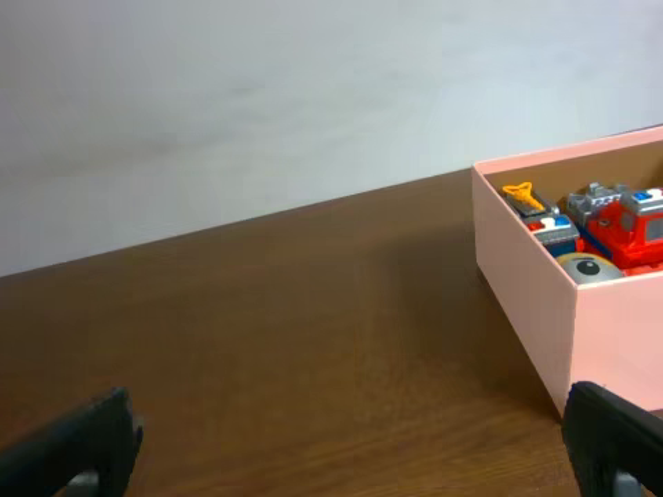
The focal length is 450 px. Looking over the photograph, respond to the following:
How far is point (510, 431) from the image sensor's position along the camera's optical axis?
26.7 cm

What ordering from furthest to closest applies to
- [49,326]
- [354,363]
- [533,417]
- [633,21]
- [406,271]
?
[633,21], [49,326], [406,271], [354,363], [533,417]

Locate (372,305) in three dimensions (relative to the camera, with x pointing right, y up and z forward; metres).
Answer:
(0.038, -0.052, 0.409)

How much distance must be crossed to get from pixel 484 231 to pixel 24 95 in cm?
55.6

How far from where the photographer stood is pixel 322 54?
0.555m

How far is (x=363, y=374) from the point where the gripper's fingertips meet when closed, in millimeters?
252

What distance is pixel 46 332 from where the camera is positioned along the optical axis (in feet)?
1.638

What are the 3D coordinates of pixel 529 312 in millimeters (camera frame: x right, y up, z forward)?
(134, -43, 296)

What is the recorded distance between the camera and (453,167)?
0.635 m

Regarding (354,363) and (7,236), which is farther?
(7,236)

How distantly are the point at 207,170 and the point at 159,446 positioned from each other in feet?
1.251

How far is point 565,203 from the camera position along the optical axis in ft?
1.273

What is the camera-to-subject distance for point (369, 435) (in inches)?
11.40

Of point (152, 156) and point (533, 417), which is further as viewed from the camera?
point (152, 156)

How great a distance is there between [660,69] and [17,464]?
0.772m

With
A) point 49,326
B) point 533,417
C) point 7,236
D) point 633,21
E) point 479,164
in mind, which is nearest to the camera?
point 533,417

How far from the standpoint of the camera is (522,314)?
31.1cm

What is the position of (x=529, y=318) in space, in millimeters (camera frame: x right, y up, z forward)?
(135, -48, 298)

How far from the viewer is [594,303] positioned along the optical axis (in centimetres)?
21.7

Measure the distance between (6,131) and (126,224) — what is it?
17.4 centimetres

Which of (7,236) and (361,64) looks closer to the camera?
(361,64)

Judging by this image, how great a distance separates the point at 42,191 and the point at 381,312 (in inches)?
19.46

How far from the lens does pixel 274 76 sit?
56.4 centimetres

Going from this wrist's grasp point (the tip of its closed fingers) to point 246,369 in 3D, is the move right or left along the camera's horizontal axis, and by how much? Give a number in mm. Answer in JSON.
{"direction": "left", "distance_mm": 74}

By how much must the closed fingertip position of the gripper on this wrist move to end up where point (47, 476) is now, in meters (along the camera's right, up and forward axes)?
(-0.048, -0.001, -0.025)

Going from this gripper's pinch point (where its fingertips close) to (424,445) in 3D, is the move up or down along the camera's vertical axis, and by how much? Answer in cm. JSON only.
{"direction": "down", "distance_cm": 8.8}

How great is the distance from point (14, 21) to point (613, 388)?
2.210 ft
